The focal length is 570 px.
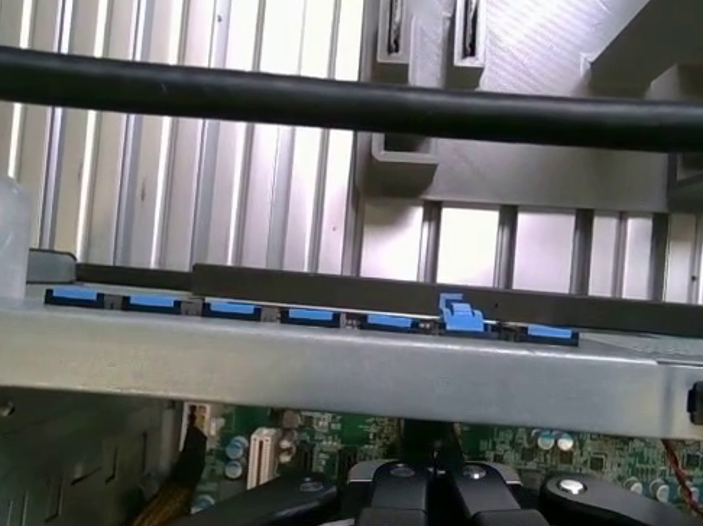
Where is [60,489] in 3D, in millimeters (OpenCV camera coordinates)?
(-90, 70, 176)

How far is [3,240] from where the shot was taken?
157mm

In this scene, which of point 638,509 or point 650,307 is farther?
point 650,307

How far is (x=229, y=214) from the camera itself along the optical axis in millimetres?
301

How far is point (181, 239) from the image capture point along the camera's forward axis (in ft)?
0.988

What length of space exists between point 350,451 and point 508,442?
0.248 feet

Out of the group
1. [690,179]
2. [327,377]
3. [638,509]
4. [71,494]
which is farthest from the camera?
[690,179]

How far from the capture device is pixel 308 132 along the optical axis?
302 millimetres

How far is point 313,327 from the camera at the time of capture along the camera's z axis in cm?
13.1

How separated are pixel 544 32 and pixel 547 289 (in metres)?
0.132

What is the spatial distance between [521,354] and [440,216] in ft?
0.598

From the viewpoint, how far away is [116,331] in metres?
0.124

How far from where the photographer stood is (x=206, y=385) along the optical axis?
12.3cm

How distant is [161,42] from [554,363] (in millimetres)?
275

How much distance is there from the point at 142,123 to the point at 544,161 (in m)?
0.210

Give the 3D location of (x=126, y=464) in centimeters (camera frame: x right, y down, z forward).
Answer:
(-8.8, 7.9, 22.4)

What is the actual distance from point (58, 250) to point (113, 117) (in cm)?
7.5

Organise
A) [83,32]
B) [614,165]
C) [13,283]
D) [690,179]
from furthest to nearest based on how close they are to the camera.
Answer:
1. [83,32]
2. [614,165]
3. [690,179]
4. [13,283]

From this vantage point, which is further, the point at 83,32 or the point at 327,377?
the point at 83,32

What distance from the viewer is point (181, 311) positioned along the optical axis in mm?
142

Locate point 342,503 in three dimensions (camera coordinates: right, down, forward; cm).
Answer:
(-0.2, 4.6, 10.7)

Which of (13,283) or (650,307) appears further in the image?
(650,307)

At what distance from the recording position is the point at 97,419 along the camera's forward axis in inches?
7.71
